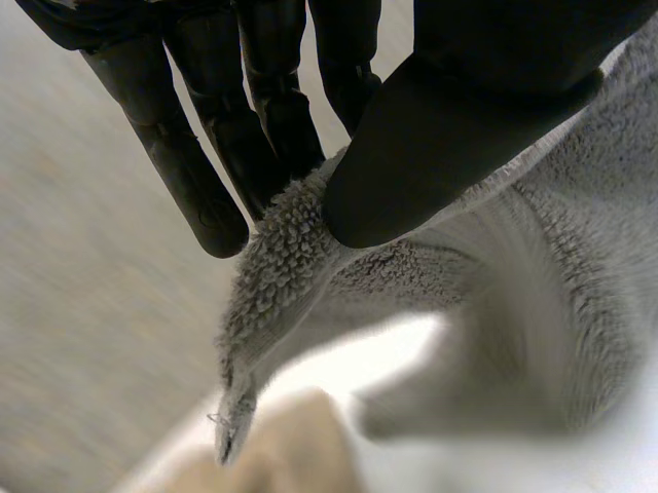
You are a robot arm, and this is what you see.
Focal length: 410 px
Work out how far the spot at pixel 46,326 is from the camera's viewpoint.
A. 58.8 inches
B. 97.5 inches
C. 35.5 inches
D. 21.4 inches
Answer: D
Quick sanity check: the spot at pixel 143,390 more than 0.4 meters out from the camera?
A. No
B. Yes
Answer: B
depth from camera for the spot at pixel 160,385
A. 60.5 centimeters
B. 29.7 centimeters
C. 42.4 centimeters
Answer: A
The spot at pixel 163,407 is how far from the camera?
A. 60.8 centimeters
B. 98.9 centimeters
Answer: A
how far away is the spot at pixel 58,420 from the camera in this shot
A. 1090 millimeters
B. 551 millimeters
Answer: B
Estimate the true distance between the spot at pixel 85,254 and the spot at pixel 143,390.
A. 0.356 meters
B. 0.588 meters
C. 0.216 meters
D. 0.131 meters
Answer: C
